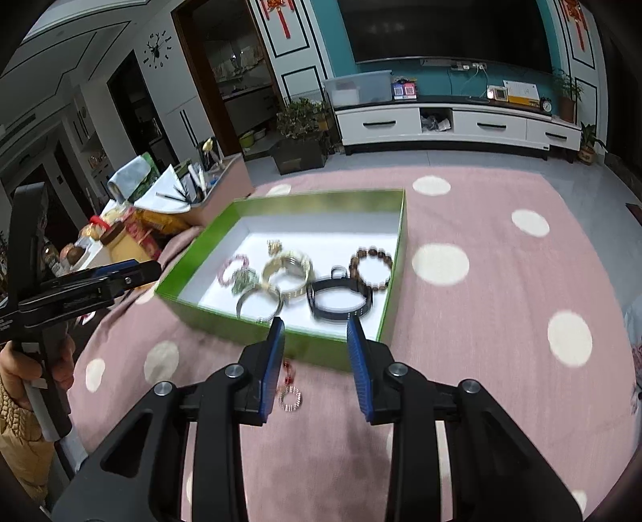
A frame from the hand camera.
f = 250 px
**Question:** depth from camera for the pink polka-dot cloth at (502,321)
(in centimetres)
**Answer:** About 19.4cm from the camera.

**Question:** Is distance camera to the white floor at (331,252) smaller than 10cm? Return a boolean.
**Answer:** false

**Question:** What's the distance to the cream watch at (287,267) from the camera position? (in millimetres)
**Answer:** Roughly 311mm.

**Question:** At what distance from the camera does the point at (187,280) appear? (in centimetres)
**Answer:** About 31.2cm.

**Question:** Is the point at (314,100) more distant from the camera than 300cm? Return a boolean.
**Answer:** false

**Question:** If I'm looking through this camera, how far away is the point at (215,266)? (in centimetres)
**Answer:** I'd estimate 36.0cm.

